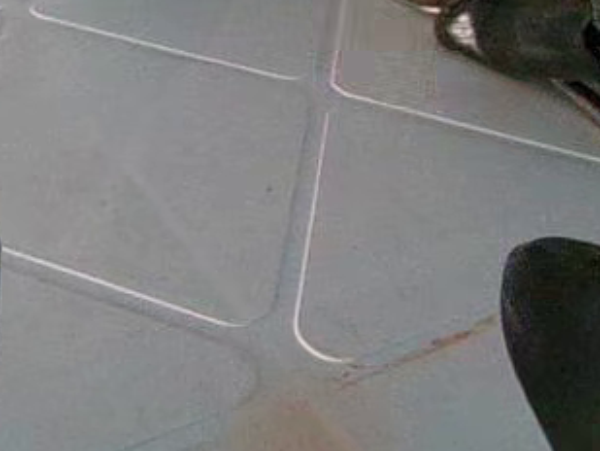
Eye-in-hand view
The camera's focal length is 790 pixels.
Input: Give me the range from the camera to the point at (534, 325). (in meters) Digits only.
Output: 0.098
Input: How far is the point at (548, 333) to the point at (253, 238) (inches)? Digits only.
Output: 4.0
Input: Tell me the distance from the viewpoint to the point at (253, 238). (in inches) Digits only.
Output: 7.4
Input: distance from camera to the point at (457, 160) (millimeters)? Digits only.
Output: 227
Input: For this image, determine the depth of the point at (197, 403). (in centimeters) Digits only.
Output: 14.7
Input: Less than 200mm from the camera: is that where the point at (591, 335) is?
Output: Yes.
